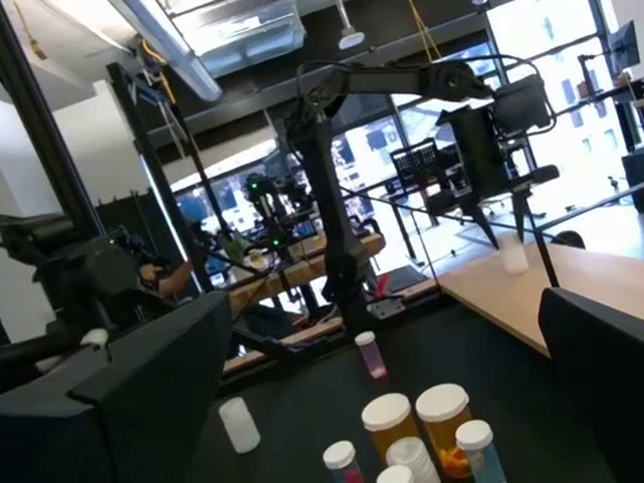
Find the distance between the spot at pixel <459, 23> and the camera.
3.68m
What is the direct line distance between the spot at pixel <57, 27> and the spot at pixel <366, 169>?
2.38m
Tell me the distance between the camera and the spot at pixel <366, 169>.
3.45m
farther from camera: the spot at pixel <617, 110> than the spot at pixel <401, 356>? Reply YES or NO.
YES
closer one? the spot at pixel <57, 27> / the spot at pixel <185, 342>
The spot at pixel <185, 342>
What's the range from the camera to the spot at pixel <476, 142>?
0.60m
Q: distance between the spot at pixel <476, 142> and the spot at pixel <459, 23>?
3.67m
